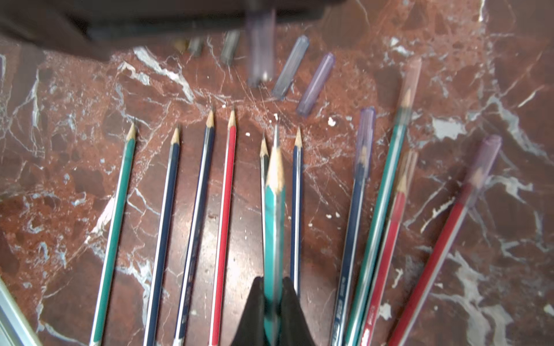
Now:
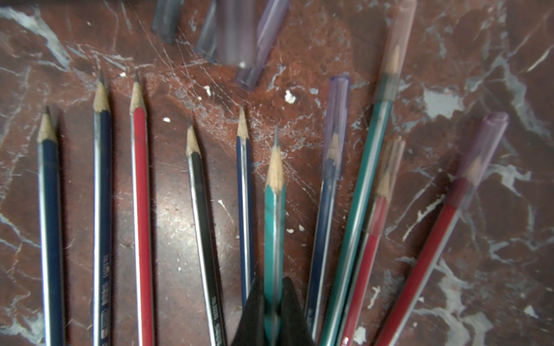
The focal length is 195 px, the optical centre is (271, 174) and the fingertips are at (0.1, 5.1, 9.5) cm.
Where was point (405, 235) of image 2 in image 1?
[423, 227]
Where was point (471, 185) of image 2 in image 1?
[474, 188]
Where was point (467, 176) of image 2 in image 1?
[472, 181]
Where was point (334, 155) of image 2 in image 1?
[363, 160]
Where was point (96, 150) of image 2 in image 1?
[204, 151]
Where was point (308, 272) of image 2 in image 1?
[342, 250]
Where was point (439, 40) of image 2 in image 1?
[442, 85]
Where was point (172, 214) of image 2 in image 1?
[245, 197]
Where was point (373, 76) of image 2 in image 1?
[392, 109]
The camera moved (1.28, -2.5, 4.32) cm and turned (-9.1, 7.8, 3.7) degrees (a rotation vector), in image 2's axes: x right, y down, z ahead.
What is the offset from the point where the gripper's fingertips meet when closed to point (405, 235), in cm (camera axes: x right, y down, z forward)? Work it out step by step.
Match in image 1: (423, 227)
Lens distortion: small
Without the rotation = (423, 227) rotated by (9.1, -7.8, -3.7) degrees = (383, 184)
Parallax in y = 184 − 235 = -51 px
Pixels from centre = 184 − 174 = 10 px
Depth = (focal length × move down − pixels from centre × move ahead) / parallax = (195 × (-2.5) − 10 × 4.32) / (-51) = (-487.5 − 43.2) / (-51) = -530.7 / (-51) = 10.4 cm
Right of the camera ≈ 7.2 cm
Down from the camera ≈ 3.1 cm
From the fingertips = (right, down, depth) − fingertips = (7.2, 3.1, 10.4) − (0.1, 5.1, 9.5) = (7.1, -2.0, 0.9) cm
Between the fingers? no
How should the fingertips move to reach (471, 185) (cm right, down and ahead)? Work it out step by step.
Match in image 1: (474, 188)
Lens distortion: small
Without the rotation = (474, 188) rotated by (9.1, -7.8, -3.7) degrees = (426, 146)
Parallax in x = 426 − 471 = -45 px
Pixels from centre = 426 − 271 = 155 px
Depth = (focal length × move right − pixels from centre × move ahead) / parallax = (195 × 1.28 − 155 × 4.32) / (-45) = (249.6 − 669.6) / (-45) = -420 / (-45) = 9.3 cm
Right of the camera = (x − centre x) × depth / focal length = (471 − 271) × 9.3 / 195 = 9.5 cm
Down from the camera = (y − centre y) × depth / focal length = (185 − 174) × 9.3 / 195 = 0.5 cm
From the fingertips = (right, down, depth) − fingertips = (9.5, 0.5, 9.3) − (0.1, 5.1, 9.5) = (9.4, -4.6, -0.2) cm
Between the fingers? no
